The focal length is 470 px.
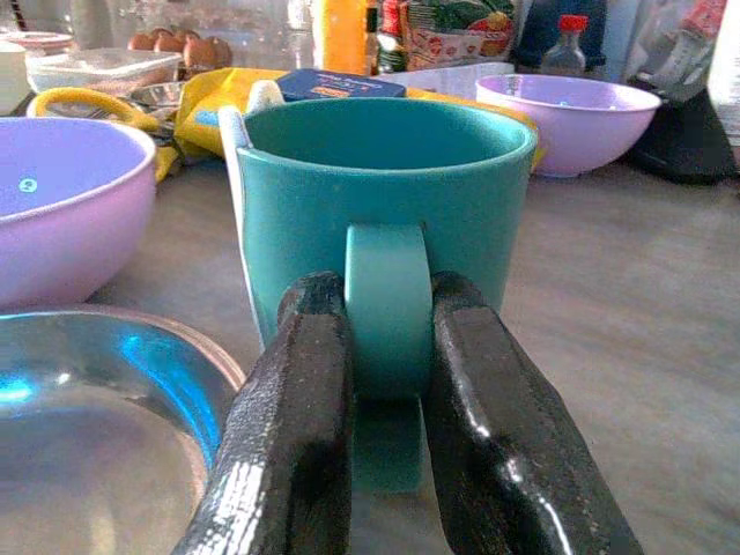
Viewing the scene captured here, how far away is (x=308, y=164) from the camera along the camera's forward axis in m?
0.092

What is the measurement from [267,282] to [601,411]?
0.130 m

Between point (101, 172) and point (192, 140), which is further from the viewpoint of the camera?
point (192, 140)

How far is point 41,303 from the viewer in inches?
6.96

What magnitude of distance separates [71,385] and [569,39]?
0.462 meters

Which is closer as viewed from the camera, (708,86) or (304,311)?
(304,311)

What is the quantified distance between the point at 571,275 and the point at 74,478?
0.757ft

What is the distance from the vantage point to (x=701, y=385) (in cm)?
18.1

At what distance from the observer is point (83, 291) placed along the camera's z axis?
7.70 inches

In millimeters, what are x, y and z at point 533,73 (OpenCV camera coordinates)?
(154, -187, 445)

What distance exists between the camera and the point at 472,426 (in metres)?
0.059

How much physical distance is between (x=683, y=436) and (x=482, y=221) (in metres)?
0.120

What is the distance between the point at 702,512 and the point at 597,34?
0.442 m

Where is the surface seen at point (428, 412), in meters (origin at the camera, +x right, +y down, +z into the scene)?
(0.009, 0.023, 0.076)

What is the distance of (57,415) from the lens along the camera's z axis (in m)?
0.152

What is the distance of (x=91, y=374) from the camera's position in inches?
6.27

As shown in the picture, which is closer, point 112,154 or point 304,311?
point 304,311

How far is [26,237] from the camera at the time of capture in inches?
6.36

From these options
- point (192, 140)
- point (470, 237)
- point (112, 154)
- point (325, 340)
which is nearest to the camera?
point (325, 340)

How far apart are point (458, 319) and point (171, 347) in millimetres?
114

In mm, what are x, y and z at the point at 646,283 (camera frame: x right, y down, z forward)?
(144, 7, 245)

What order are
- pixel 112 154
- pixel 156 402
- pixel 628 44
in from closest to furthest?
pixel 156 402
pixel 112 154
pixel 628 44

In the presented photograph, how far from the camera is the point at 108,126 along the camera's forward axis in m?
0.241
